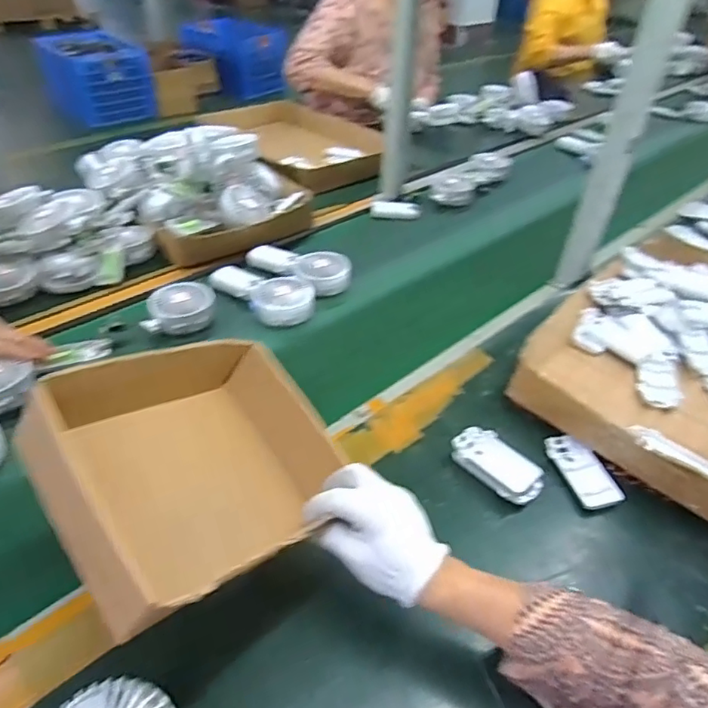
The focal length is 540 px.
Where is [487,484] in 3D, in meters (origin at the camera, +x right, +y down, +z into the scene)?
(0.149, 0.145, 0.605)

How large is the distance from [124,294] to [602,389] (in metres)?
0.701

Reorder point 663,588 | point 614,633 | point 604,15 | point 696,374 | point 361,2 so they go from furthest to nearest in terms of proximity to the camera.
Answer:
point 604,15, point 361,2, point 696,374, point 663,588, point 614,633

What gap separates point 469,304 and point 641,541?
579 mm

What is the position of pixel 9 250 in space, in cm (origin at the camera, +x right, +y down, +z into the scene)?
(-52.9, -15.9, 83.6)

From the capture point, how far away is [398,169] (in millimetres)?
1128

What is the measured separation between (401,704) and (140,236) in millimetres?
787

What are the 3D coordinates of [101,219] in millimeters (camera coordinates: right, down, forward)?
(-436, -233, 940)

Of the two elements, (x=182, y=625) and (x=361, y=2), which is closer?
(x=182, y=625)

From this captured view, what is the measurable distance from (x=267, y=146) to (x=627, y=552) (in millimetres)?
1341

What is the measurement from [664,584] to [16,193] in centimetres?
109.7

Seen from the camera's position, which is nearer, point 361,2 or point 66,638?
point 66,638

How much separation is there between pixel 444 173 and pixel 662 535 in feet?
2.916

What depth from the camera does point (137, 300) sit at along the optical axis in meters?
0.801

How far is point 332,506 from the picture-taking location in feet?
1.449

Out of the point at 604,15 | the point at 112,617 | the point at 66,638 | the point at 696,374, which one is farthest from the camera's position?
the point at 604,15

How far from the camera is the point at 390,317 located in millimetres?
1028

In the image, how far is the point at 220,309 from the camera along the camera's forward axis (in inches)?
33.44

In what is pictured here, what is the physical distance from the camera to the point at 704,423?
69.0 centimetres

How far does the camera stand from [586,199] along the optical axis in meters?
0.864

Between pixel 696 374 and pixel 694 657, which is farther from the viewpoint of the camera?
pixel 696 374

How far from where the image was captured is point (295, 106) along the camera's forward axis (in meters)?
1.485

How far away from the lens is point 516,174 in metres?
1.281
